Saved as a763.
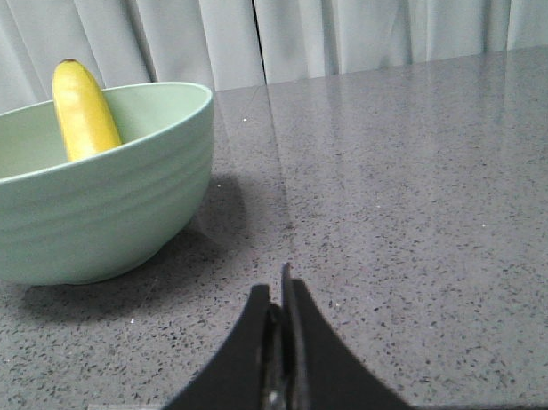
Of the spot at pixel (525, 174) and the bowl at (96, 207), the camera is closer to the bowl at (96, 207).
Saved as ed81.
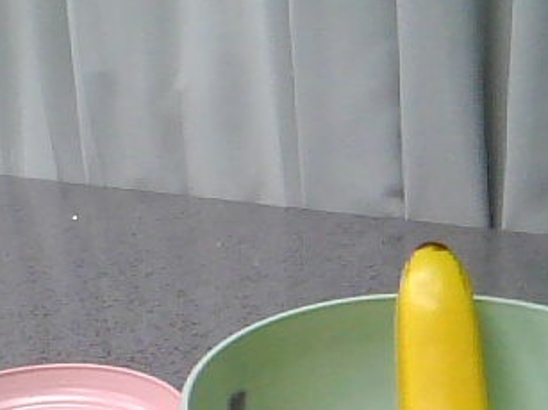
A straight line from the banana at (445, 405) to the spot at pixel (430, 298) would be 0.05 m long.
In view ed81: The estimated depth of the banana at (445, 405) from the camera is 0.39 m.
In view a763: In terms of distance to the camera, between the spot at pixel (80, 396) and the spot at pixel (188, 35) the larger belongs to the spot at pixel (188, 35).
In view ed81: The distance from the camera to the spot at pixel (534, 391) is 0.42 m.
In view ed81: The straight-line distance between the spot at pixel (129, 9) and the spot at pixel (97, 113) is 0.14 m.
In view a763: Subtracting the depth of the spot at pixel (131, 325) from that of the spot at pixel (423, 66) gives 0.43 m.
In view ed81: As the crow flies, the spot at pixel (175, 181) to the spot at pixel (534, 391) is 0.68 m.
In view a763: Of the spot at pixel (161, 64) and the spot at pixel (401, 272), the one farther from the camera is the spot at pixel (161, 64).
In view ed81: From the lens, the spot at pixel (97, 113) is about 1.07 m away.
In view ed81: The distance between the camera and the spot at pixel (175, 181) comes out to 1.04 m.
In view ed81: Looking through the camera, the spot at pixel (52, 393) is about 0.54 m away.
